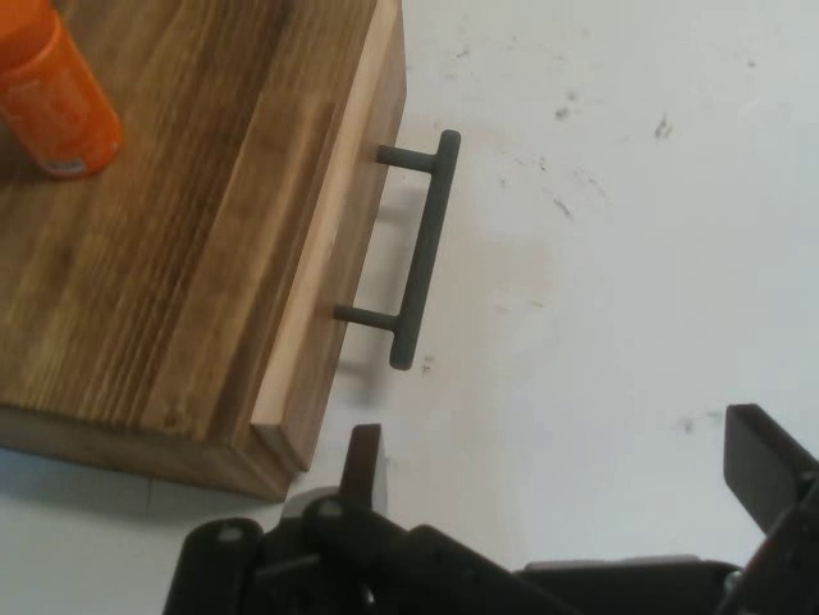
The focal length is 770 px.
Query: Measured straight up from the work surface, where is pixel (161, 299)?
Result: Its height is 13.4 centimeters.
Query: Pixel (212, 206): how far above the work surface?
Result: It's 13.5 centimeters up.
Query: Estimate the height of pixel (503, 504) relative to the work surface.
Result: Its height is 0.0 centimeters.
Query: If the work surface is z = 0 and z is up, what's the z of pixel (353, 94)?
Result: It's 13.0 centimeters up.
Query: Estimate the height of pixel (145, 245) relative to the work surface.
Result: Its height is 13.4 centimeters.
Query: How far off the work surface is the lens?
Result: The camera is at 50.9 centimeters.
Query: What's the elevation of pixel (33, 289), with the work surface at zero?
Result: Its height is 13.3 centimeters.
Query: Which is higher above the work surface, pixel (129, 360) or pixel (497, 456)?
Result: It's pixel (129, 360).
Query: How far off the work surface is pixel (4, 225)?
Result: It's 13.3 centimeters up.
